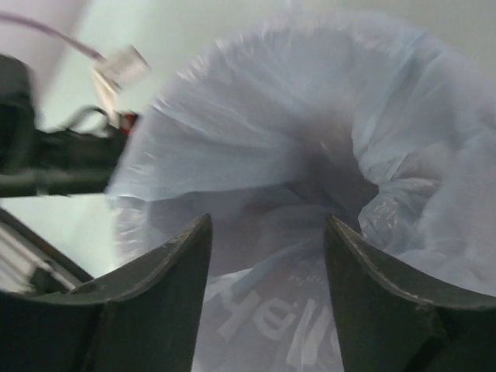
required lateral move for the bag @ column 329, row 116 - Right.
